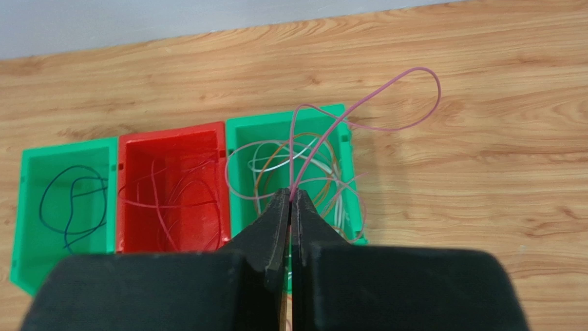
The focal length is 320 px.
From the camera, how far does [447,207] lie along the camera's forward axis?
346 millimetres

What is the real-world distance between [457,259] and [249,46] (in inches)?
16.89

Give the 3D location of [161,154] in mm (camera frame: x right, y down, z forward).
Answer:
(-157, -13, 369)

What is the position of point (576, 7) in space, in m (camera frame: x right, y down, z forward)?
(0.328, -0.184, 0.365)

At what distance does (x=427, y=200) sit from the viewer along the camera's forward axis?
1.148ft

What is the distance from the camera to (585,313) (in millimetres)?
309

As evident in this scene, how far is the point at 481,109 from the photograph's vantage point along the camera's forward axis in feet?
1.179

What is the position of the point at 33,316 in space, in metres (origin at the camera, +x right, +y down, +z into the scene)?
(-0.026, 0.015, 0.031)

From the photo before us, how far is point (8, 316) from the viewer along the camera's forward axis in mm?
398

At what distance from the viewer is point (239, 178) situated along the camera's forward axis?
0.304 metres

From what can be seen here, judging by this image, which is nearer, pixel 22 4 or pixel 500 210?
pixel 500 210

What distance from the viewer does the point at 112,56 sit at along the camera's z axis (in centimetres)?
45.1

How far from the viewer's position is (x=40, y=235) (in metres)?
0.346

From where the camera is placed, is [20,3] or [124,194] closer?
[124,194]

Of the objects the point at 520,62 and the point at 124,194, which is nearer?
the point at 124,194

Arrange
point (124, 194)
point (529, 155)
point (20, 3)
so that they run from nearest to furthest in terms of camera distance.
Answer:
point (124, 194) → point (529, 155) → point (20, 3)

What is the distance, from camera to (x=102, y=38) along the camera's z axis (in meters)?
0.437

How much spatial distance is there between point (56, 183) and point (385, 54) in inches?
16.95

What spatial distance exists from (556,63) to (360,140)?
237mm

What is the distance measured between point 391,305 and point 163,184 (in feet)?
1.310

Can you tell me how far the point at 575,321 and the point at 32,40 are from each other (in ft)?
2.419

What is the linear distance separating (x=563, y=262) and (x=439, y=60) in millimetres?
251

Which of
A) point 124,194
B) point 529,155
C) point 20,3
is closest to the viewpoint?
point 124,194
